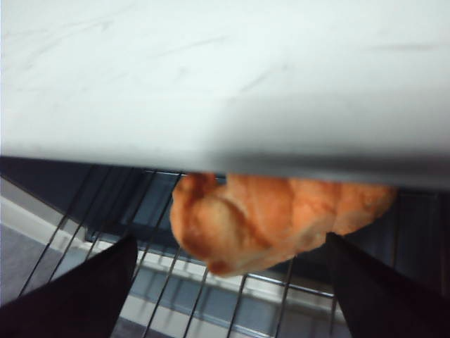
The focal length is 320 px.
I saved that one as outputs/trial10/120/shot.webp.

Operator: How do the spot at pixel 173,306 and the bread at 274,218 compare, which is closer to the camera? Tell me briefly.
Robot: The bread at 274,218 is nearer the lens.
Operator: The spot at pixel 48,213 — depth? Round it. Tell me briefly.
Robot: The spot at pixel 48,213 sits about 0.24 m away.
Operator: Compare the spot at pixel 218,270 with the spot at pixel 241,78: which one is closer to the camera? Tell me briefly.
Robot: the spot at pixel 241,78
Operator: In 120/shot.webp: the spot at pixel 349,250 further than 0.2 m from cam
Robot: no
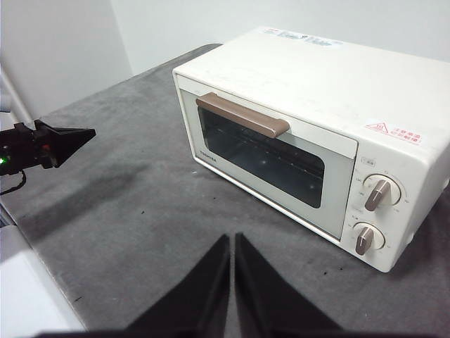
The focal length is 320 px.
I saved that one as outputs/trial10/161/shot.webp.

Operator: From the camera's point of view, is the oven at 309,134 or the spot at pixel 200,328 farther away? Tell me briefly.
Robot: the oven at 309,134
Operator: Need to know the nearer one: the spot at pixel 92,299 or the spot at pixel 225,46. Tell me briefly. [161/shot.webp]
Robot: It looks like the spot at pixel 92,299 is nearer.
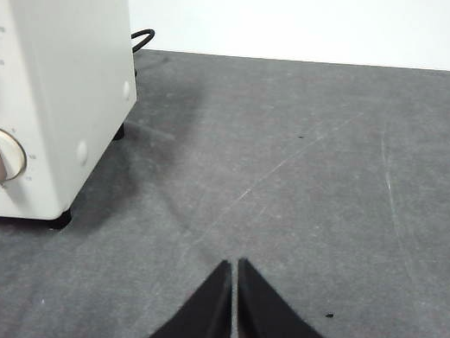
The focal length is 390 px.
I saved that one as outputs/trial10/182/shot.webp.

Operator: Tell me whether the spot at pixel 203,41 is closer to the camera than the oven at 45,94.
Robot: no
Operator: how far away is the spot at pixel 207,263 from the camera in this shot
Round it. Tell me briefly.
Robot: The spot at pixel 207,263 sits about 0.27 m away.
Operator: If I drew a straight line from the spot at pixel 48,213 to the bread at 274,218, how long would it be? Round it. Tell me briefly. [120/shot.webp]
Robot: Best guess: 0.19 m.
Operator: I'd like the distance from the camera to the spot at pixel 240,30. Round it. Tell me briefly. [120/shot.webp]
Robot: It's 0.07 m away.
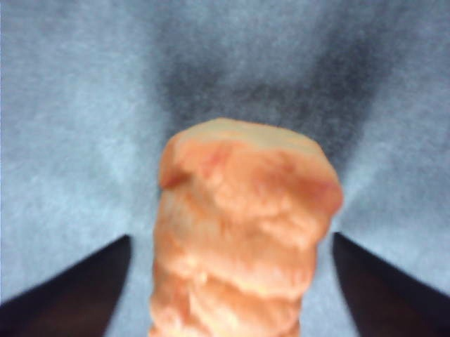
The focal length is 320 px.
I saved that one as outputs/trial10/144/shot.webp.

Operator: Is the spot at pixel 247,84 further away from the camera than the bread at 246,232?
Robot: yes
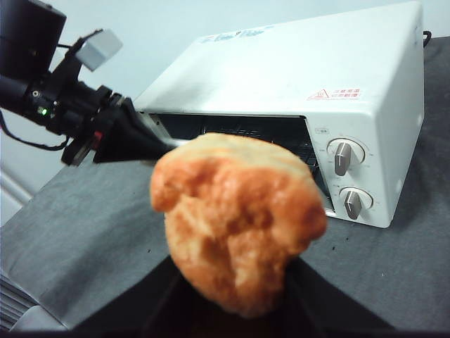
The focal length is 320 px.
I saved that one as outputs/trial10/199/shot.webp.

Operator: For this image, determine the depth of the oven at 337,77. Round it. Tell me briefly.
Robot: That's 0.32 m.
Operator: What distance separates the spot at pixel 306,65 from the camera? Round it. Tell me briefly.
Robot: 0.36 m or so.
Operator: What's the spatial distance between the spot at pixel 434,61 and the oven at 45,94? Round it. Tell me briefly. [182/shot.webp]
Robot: approx 0.63 m
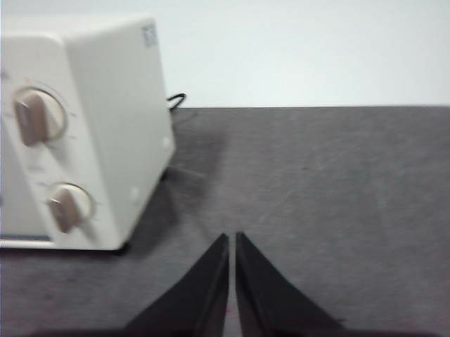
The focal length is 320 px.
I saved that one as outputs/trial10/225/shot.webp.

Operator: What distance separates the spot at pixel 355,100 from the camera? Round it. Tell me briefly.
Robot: Depth: 0.67 m.
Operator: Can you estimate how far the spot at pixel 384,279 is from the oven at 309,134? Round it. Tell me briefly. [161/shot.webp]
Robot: Straight line: 0.22 m.
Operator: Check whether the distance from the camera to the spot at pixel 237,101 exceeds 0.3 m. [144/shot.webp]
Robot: no
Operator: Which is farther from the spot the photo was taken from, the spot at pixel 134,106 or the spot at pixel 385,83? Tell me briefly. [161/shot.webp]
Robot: The spot at pixel 134,106 is farther.
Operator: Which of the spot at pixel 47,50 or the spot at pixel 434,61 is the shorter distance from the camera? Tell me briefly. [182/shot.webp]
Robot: The spot at pixel 47,50 is closest.
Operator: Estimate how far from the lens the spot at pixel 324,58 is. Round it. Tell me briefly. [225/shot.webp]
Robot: It's about 0.63 m away.
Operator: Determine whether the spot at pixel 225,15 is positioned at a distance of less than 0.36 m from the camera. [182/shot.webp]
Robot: no
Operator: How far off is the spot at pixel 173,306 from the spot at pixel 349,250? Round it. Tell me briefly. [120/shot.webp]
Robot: Looks like 0.18 m.
